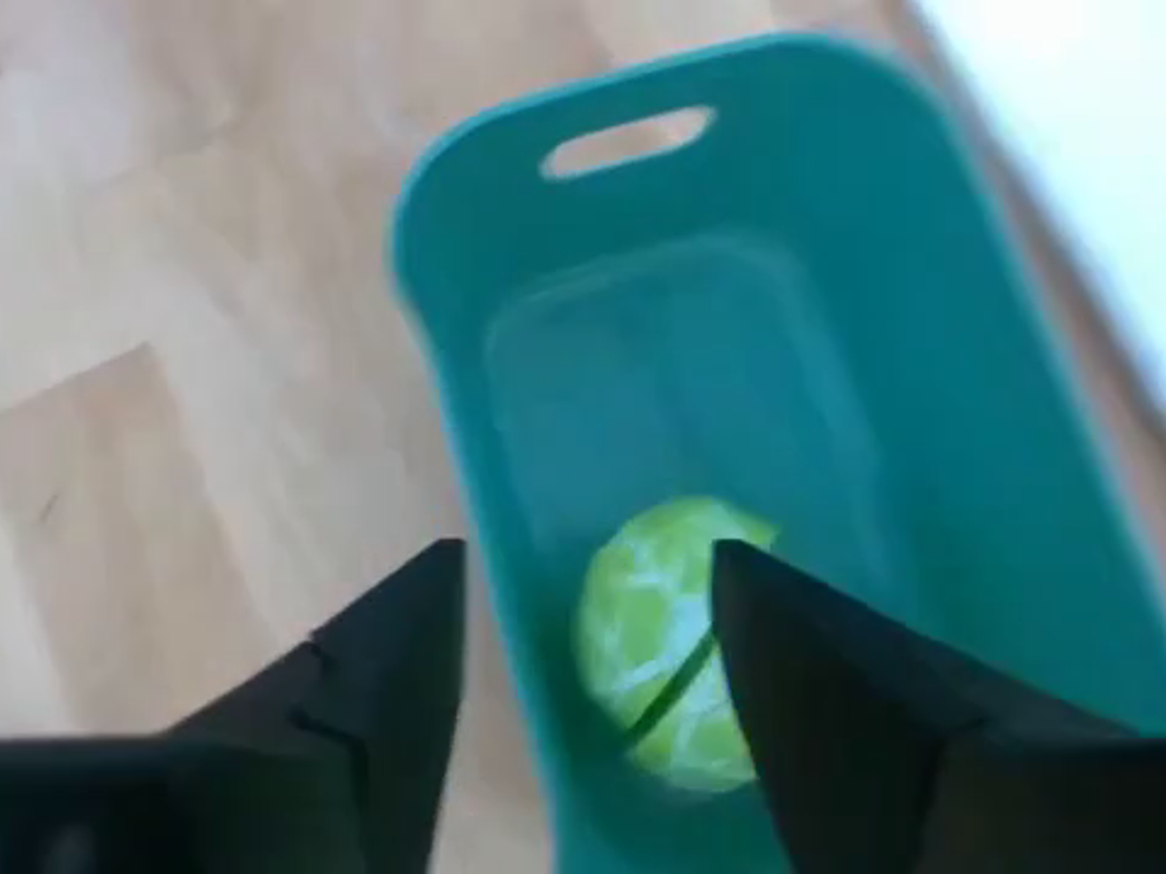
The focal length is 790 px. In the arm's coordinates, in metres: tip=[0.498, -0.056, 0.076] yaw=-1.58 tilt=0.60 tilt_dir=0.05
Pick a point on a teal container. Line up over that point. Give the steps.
Teal container: at (729, 319)
Where the gripper would land: (586, 598)
Gap right in the image ≈ 0.036 m
Gap up in the image ≈ 0.067 m
Image right, in the arm's axes = (cos(yaw), sin(yaw)) = (cos(-1.58), sin(-1.58)) = (-0.009, -1.000)
Image up, in the arm's axes = (-sin(yaw), cos(yaw)) = (1.000, -0.009)
Move = gap right × image right + gap up × image up = 0.036 × (-0.009, -1.000) + 0.067 × (1.000, -0.009) = (0.067, -0.037) m
Target = tip + move = (0.498, -0.056) + (0.067, -0.037) = (0.565, -0.093) m
Length of the move = √(0.067² + (-0.037)²) = 0.077 m
Lined up to begin with (within 0.02 m)? 0.077 ≥ 0.02, so no
